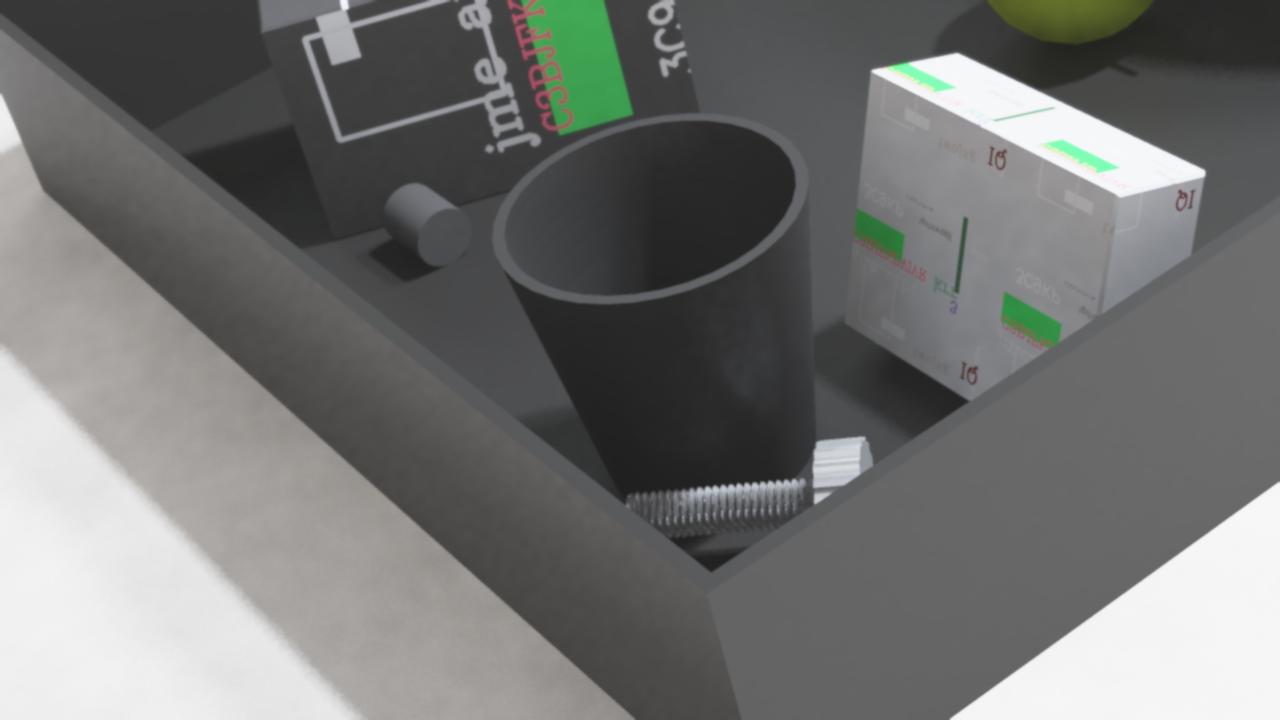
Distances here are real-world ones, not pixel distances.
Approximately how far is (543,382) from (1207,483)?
0.189m

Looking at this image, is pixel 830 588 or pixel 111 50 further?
pixel 111 50

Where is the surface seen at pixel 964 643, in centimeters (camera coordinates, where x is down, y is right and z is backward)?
(6.2, 7.1, -54.5)

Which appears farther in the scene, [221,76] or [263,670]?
[221,76]

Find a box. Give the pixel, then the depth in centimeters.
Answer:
[1001,220], 59.4 centimeters

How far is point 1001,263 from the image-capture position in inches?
23.53

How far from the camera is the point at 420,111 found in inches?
28.95

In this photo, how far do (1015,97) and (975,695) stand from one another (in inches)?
5.94

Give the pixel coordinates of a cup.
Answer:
(691, 345)

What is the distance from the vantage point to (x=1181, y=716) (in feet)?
1.770

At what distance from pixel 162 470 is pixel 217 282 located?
2.13 inches

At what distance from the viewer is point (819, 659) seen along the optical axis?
0.519 meters

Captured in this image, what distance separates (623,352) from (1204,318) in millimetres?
131

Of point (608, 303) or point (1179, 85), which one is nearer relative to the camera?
point (608, 303)

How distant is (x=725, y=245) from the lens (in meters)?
0.635

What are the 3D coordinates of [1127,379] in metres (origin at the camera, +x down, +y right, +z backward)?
(0.004, 0.105, -0.540)

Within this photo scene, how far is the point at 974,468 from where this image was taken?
0.523 metres

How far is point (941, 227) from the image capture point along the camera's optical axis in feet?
2.012

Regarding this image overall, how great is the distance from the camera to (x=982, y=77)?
2.045ft
